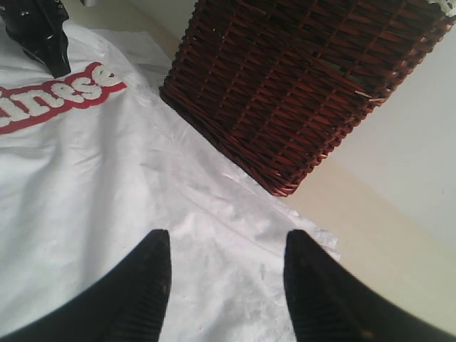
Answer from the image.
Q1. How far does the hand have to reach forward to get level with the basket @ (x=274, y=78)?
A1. In the pointing direction, the distance still to close between the jaws and the basket is 36.5 cm.

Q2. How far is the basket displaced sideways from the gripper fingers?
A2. I need to move sideways to line up with the basket, and the move is 6.8 cm right.

